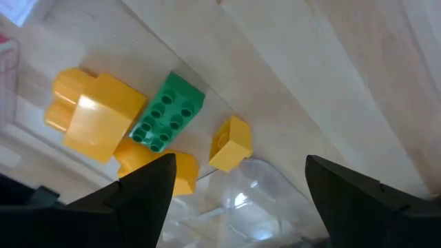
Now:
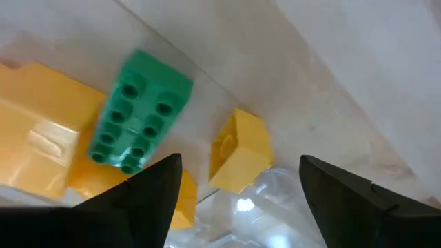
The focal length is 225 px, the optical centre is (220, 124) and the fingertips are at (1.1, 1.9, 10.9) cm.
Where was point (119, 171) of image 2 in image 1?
[149, 149]
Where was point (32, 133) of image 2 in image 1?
[102, 120]
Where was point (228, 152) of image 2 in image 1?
[223, 143]
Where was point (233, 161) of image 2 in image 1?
[225, 150]
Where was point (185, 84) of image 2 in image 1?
[200, 97]
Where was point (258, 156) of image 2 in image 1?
[242, 148]
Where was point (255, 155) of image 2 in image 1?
[240, 147]
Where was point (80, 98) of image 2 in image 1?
[132, 99]
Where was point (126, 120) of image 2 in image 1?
[161, 117]
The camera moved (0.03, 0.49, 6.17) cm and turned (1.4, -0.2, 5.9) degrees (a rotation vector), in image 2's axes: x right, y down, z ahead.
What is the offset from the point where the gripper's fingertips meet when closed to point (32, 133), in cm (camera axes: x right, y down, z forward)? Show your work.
Same point in image 1: (102, 120)
Lens distortion: small
Corrected for the turn = (102, 120) rotated by (-1.4, 0.2, -5.9) degrees = (103, 138)
Shift in x = 103 - 32 = 71 px
Pixels from centre = 103 - 220 = -117 px
Depth = (focal length · move right - pixels from centre · move ahead) / shift = (225 · 0.03 - (-117) · 6.17) / 71 = (6.75 - (-721.89)) / 71 = 728.64 / 71 = 10.3 cm
Right of the camera = (x - centre x) · depth / focal length = (32 - 220) · 10.3 / 225 = -8.6 cm
Down from the camera = (y - centre y) · depth / focal length = (133 - 124) · 10.3 / 225 = 0.4 cm
Offset = (right, down, depth) - fingertips = (-8.6, 0.4, 10.3) - (1.1, 1.9, 10.9) = (-9.7, -1.5, -0.6) cm
Would the fingertips close on that exact spot? no
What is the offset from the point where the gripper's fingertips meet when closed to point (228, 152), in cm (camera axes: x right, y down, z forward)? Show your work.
Same point in image 1: (223, 143)
Lens distortion: small
Corrected for the turn = (223, 143) rotated by (-1.4, 0.2, -5.9) degrees = (226, 148)
Shift in y = 148 - 152 = -4 px, too small to triangulate
Depth by eye ≈ 11.4 cm
Right of the camera = (x - centre x) · depth / focal length = (228 - 220) · 11.4 / 225 = 0.4 cm
Down from the camera = (y - centre y) · depth / focal length = (152 - 124) · 11.4 / 225 = 1.4 cm
Offset = (right, down, depth) - fingertips = (0.4, 1.4, 11.4) - (1.1, 1.9, 10.9) = (-0.7, -0.5, 0.5) cm
Would the fingertips close on that exact spot? maybe
